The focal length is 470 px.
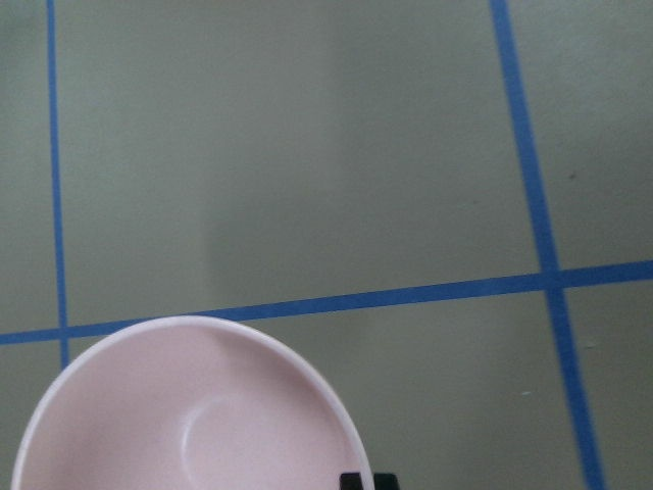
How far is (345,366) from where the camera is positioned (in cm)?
30.8

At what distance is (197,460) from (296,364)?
0.065m

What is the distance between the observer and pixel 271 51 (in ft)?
1.155

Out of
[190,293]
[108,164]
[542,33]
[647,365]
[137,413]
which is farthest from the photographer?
[108,164]

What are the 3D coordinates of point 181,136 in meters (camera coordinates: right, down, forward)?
(-0.117, -0.086, 0.379)

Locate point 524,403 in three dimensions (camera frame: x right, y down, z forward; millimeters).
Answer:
(112, 90, 265)

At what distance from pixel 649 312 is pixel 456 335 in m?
0.100

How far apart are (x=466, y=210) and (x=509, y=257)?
3.7 centimetres

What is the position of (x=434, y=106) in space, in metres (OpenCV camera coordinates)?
(0.069, -0.087, 0.301)

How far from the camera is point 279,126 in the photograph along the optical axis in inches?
13.54

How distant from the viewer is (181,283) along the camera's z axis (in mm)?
366

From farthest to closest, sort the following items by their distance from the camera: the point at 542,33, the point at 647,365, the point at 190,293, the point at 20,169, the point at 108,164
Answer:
the point at 20,169
the point at 108,164
the point at 190,293
the point at 542,33
the point at 647,365

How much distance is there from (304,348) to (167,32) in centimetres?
28.6

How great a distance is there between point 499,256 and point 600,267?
5.2 cm

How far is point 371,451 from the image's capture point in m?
0.298

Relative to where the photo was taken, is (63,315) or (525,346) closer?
(525,346)

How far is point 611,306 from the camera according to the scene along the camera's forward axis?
9.94 inches

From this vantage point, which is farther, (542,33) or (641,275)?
(542,33)

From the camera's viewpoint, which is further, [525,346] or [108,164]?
[108,164]

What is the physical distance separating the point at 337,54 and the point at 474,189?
0.137 m

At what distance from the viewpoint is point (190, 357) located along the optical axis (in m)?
0.187

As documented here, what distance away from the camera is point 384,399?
296 millimetres

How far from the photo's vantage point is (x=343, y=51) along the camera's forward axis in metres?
0.329
